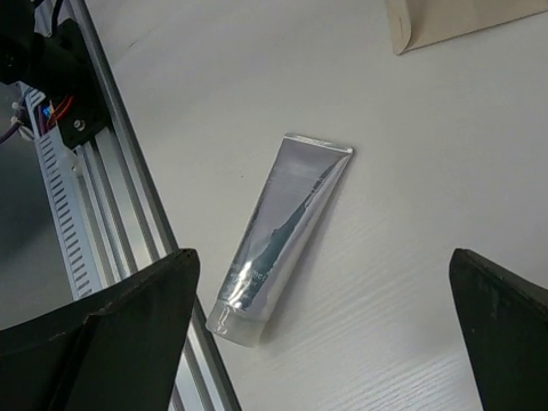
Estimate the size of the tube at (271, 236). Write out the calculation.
True span ≈ 19.7 cm
Endpoints: (221, 336), (320, 141)
Apparent span = √((320 − 221)² + (336 − 141)²) = 219 px
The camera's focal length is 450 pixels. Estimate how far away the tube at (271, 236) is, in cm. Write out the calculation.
Depth = focal length × true span ÷ apparent span = 450 × 19.7 ÷ 219 = 40.5 cm
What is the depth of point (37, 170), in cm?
57.2
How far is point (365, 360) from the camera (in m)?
0.366
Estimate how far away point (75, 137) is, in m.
0.549
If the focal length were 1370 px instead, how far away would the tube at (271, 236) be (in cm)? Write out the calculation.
Depth = focal length × true span ÷ apparent span = 1370 × 19.7 ÷ 219 = 123.2 cm
